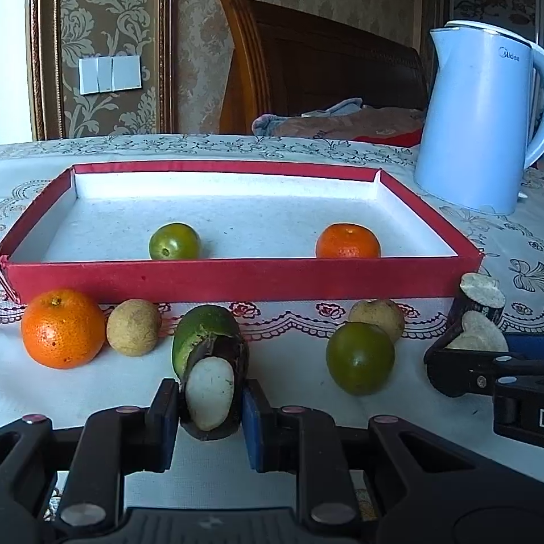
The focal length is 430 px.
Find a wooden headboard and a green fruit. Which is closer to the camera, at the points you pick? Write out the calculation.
Wooden headboard: pixel (322, 68), depth ≈ 144.1 cm
Green fruit: pixel (174, 242), depth ≈ 26.8 cm
Comparison: 26.8 < 144.1
Closer: green fruit
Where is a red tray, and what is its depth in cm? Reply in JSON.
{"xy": [243, 281], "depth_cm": 24.7}
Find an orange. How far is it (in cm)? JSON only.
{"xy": [348, 242], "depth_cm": 26.6}
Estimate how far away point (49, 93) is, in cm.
84.4
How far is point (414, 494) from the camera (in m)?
0.06
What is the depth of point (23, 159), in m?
0.54
